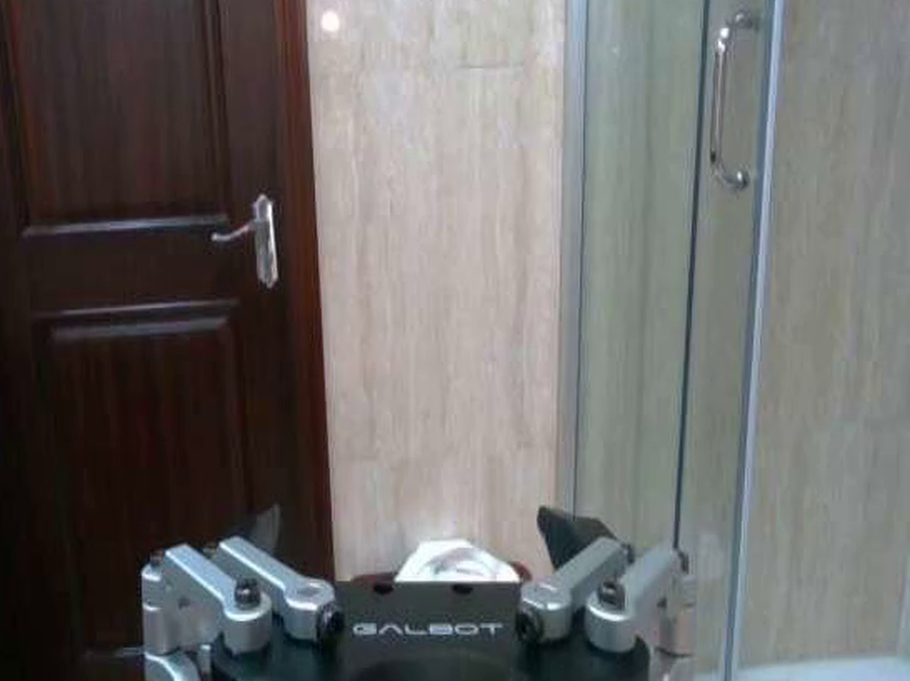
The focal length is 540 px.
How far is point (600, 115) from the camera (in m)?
1.029
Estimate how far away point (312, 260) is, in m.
1.070
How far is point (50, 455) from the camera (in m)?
1.206
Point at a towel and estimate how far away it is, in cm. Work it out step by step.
Pixel: (454, 561)
Edges: (405, 561), (507, 561)
Apparent size = 507 - 405 = 102 px
Actual size: about 21.1 cm
Distance = focal length * actual size / apparent size = 540 * 21.1 / 102 = 111.7 cm
